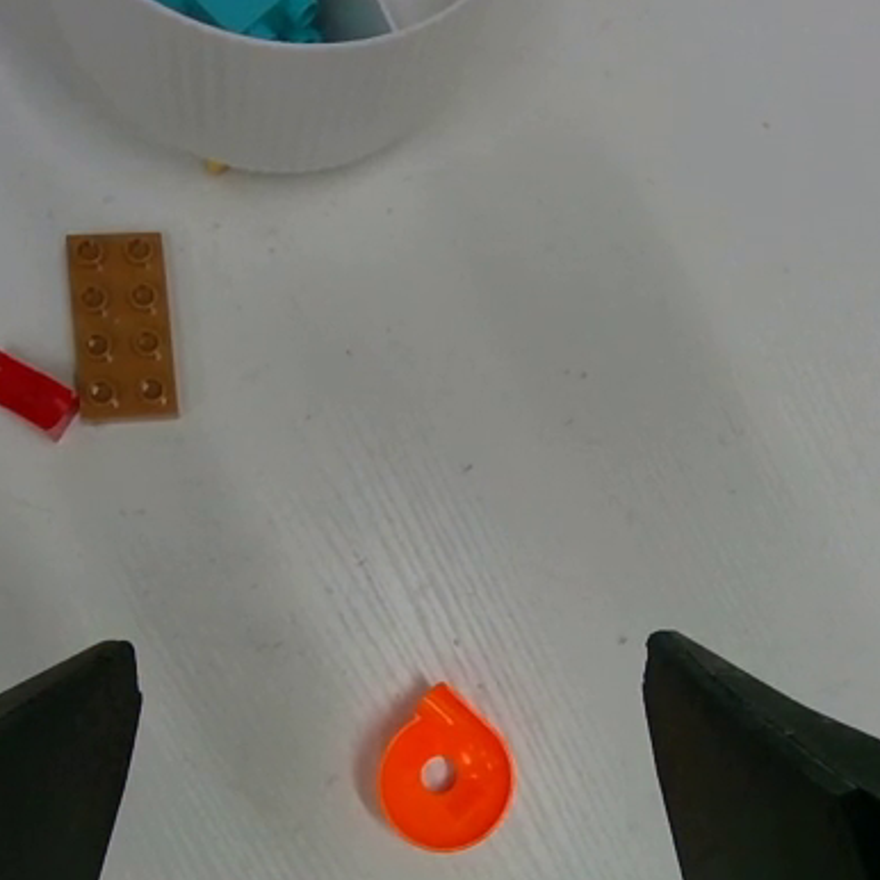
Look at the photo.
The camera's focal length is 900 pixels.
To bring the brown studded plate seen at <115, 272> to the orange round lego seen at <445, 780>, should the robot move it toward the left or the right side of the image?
Right.
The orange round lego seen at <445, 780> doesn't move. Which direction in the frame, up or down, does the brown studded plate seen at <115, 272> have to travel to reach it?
Down.
